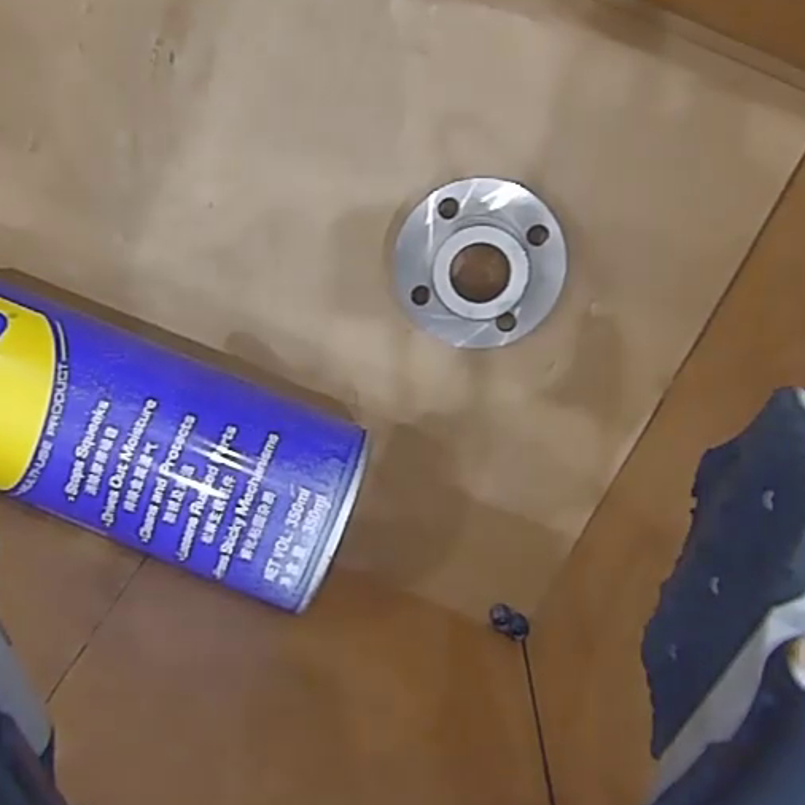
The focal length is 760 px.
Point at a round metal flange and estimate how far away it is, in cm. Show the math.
Position in the image: (478, 263)
Edge pixels: (393, 262), (565, 262)
Size in the image = 565 − 393 = 172 px
Actual size ≈ 5.7 cm
Depth = focal length × actual size ÷ size in the image = 760 × 5.7 ÷ 172 = 25.2 cm
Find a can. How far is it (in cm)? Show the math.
Position in the image: (223, 479)
Edge pixels: (33, 505), (107, 323)
Size in the image = √((107 − 33)² + (505 − 323)²) = 196 px
Actual size ≈ 6.2 cm
Depth = focal length × actual size ÷ size in the image = 760 × 6.2 ÷ 196 = 24.0 cm
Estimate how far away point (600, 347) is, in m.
0.27
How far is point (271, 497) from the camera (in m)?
0.23
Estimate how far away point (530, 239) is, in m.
0.25
